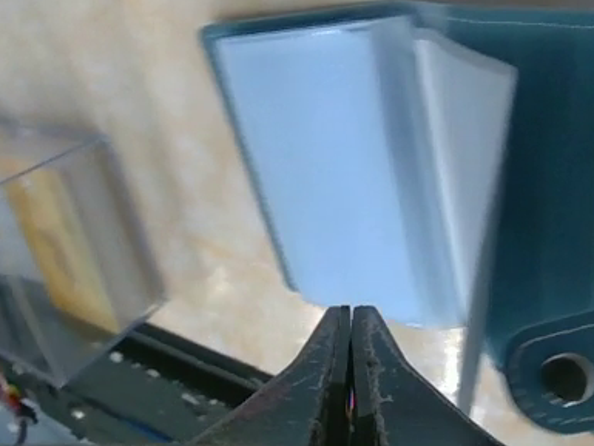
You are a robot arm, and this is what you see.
depth reading for the surface at column 159, row 221:
30.8cm
the surface at column 377, row 388 z distance from camera:
9.4cm
farther from viewpoint the surface at column 116, row 22 vs the surface at column 491, row 289:
the surface at column 116, row 22
the surface at column 310, row 51 range from camera:
18.3cm
distance from the surface at column 116, row 22 to the surface at column 500, row 400:
19.6cm
